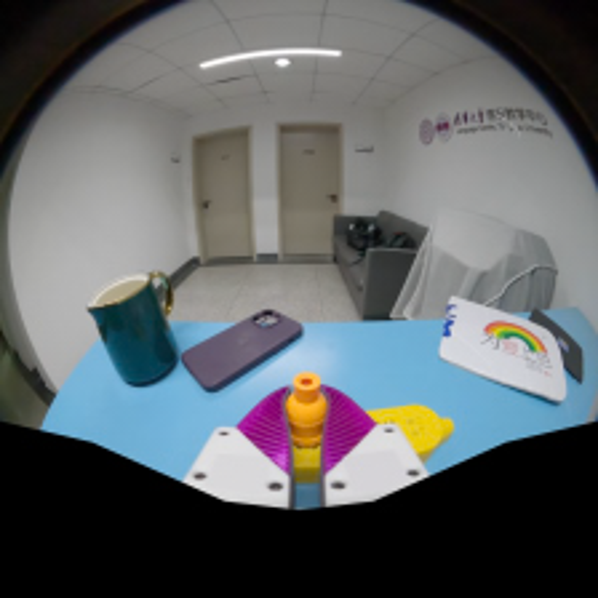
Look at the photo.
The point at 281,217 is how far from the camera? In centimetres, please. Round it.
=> Roughly 330 cm from the viewpoint.
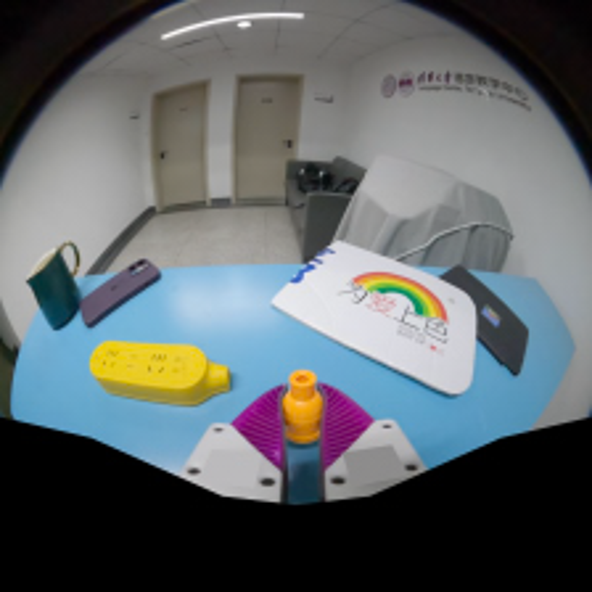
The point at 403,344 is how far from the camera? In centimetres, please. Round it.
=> Roughly 25 cm from the viewpoint.
